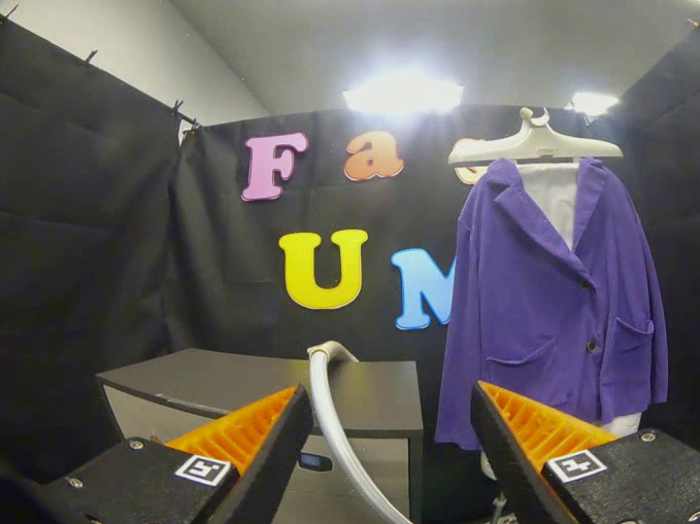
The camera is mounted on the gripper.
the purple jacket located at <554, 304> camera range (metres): 0.486
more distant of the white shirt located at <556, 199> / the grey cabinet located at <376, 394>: white shirt
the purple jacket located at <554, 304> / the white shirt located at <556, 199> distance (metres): 0.222
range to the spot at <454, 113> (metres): 1.216
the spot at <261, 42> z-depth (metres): 2.063
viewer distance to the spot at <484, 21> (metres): 1.728
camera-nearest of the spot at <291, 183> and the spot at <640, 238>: spot at <640, 238>
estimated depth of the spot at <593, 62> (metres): 1.868
